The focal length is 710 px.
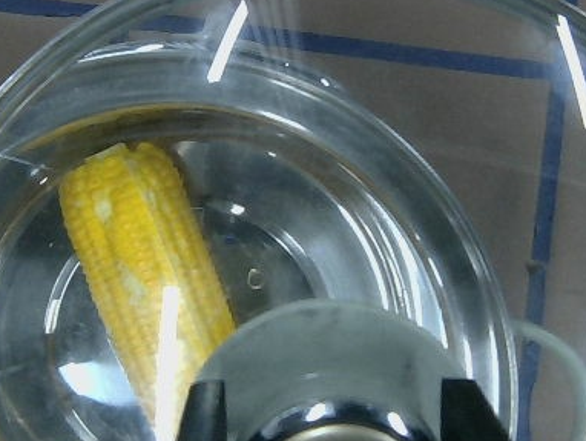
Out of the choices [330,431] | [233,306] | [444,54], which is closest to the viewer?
[330,431]

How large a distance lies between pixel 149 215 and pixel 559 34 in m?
0.168

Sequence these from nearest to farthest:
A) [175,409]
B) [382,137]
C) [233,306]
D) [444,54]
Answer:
[382,137] < [175,409] < [233,306] < [444,54]

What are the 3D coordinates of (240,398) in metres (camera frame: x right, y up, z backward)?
(-0.011, -0.037, -0.154)

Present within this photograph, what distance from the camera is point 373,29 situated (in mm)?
379

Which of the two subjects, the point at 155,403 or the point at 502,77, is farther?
the point at 502,77

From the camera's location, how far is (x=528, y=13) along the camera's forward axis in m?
0.187

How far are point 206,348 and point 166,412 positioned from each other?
2.9cm

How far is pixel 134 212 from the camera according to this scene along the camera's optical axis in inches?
11.18

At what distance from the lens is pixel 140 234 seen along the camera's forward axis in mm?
284

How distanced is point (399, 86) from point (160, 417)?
0.208 m

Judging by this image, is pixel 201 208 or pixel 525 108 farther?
pixel 525 108

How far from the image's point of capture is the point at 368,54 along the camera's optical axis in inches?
14.97

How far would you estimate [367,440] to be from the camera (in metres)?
0.141

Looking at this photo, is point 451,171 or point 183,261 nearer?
point 183,261

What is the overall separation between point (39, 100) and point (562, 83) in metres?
0.295

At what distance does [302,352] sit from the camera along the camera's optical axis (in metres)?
0.159

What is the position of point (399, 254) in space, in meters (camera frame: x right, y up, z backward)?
(0.042, -0.013, -0.287)

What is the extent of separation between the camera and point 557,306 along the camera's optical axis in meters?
0.394

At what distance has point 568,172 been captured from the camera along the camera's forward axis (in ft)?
1.283

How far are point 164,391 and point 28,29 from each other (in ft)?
0.673

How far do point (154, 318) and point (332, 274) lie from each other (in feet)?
0.246

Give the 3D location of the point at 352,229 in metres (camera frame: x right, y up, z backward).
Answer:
(0.023, -0.004, -0.285)
